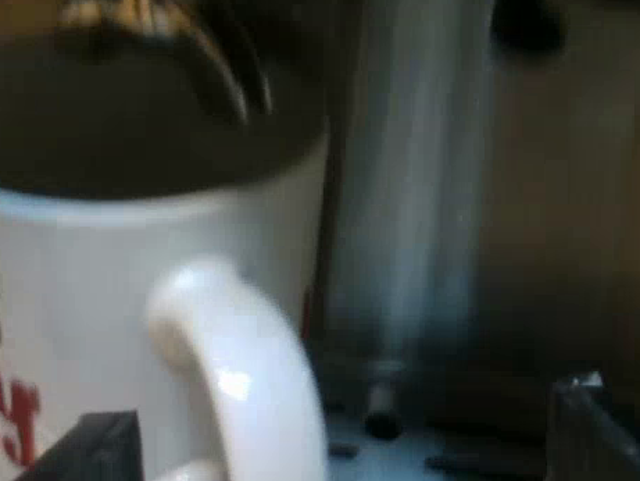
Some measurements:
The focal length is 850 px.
So how far is the surface at column 86, row 396 from the mug at pixel column 88, row 275? around 2.8 cm
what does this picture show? a blurry close-up of a white mug with red lettering in front of a metallic machine-like surface, with dark gripper tips at the bottom corners.
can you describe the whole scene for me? a white mug with red lettering takes up the left side, with its handle facing the camera and a shiny metal piece reaching over its rim. behind it is a blurry, dark metallic surface with a grey vertical band, and below that a metal surface with dark slots. the dark tips of a gripper show at the bottom left and lower right.
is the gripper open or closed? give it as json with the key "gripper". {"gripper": "open"}
